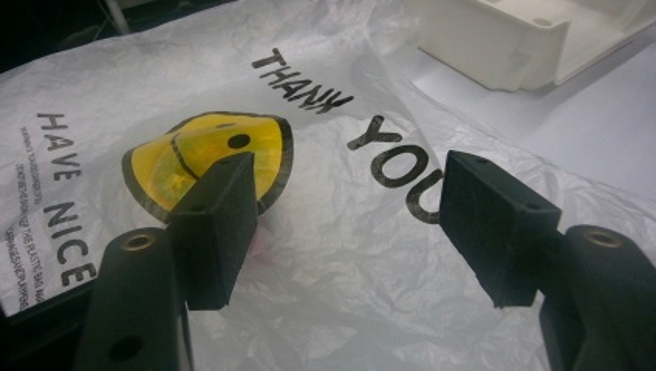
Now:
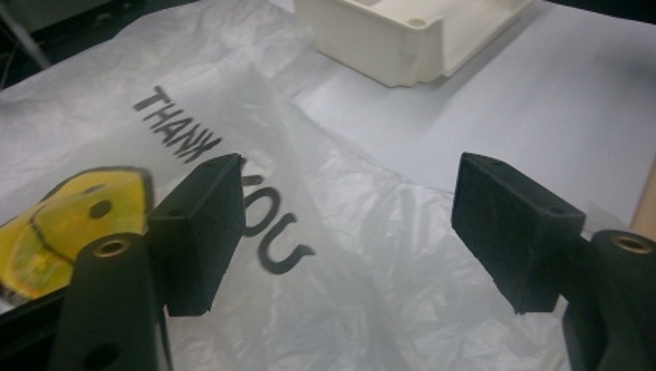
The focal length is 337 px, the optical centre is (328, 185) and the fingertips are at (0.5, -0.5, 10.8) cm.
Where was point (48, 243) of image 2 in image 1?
[186, 165]
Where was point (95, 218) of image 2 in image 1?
[234, 148]
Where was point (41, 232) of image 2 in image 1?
[180, 154]
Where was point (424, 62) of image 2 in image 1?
[536, 66]
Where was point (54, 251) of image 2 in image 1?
[192, 173]
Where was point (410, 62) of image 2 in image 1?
[521, 65]
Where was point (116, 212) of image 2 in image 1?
[254, 145]
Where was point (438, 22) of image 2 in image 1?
[564, 24]
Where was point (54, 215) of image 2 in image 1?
[190, 143]
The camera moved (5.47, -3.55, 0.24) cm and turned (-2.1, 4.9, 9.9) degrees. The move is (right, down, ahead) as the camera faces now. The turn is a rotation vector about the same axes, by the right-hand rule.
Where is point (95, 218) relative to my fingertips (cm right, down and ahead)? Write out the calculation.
Same point in image 1: (234, 148)
Lens distortion: small
Without the rotation = (234, 148) rotated by (2.1, -4.9, -9.9) degrees = (196, 154)
Shift in x = 196 - 95 = 101 px
Pixels from centre = 196 - 328 = -132 px
Depth = (focal length · move right - pixels from centre · move ahead) / shift = (337 · 5.47 - (-132) · 0.24) / 101 = (1843.39 - (-31.68)) / 101 = 1875.07 / 101 = 18.6 cm
Right of the camera = (x - centre x) · depth / focal length = (95 - 328) · 18.6 / 337 = -12.9 cm
Down from the camera = (y - centre y) · depth / focal length = (218 - 185) · 18.6 / 337 = 1.8 cm
From the fingertips = (right, down, depth) - fingertips = (-12.9, 1.8, 18.6) - (0.5, -0.5, 10.8) = (-13.4, 2.3, 7.8) cm
If I closed now, would that point be between the fingertips? no
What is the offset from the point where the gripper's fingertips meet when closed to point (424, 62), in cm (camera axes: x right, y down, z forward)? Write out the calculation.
Same point in image 1: (536, 66)
Lens distortion: small
Without the rotation = (536, 66) rotated by (2.1, -4.9, -9.9) degrees = (478, 27)
Shift in x = 478 - 424 = 54 px
Pixels from centre = 478 - 328 = 150 px
Depth = (focal length · move right - pixels from centre · move ahead) / shift = (337 · 5.47 - 150 · 0.24) / 54 = (1843.39 - 36) / 54 = 1807.39 / 54 = 33.5 cm
Right of the camera ≈ 9.7 cm
Down from the camera ≈ -12.4 cm
From the fingertips = (right, down, depth) - fingertips = (9.7, -12.4, 33.5) - (0.5, -0.5, 10.8) = (9.2, -11.9, 22.7) cm
If I closed now, would that point be between the fingertips? no
